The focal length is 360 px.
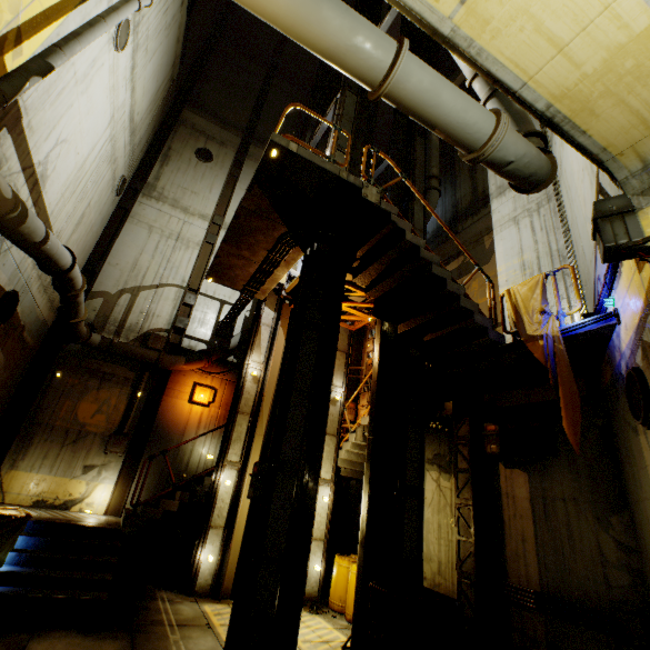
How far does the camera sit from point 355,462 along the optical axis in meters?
12.3

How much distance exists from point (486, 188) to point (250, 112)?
514 inches

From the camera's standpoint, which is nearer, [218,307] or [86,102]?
[86,102]

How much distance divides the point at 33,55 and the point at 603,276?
991 centimetres

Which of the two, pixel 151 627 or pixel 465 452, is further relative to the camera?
pixel 465 452

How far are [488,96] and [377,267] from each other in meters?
3.85

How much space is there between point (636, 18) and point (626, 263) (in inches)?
119

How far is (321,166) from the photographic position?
265 inches

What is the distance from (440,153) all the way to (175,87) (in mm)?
12373

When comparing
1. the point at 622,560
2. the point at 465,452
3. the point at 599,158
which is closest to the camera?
the point at 599,158

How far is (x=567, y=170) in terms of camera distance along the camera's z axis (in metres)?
8.48

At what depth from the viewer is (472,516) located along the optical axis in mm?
8635

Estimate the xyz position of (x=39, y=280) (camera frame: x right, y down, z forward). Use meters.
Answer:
(-7.32, -1.15, 8.88)

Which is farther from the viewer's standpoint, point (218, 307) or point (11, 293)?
point (218, 307)

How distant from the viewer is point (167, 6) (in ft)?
34.5

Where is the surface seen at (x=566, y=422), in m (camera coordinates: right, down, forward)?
(3.87, 1.56, 5.88)

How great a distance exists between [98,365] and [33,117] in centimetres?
784

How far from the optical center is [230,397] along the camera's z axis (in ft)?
43.8

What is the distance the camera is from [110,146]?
10.3 metres

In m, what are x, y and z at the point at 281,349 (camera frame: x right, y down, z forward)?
(-1.49, 0.80, 12.04)

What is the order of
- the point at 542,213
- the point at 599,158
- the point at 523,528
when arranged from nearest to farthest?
the point at 599,158 < the point at 523,528 < the point at 542,213

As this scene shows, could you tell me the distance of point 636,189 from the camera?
4.76 metres

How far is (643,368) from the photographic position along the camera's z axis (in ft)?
16.4
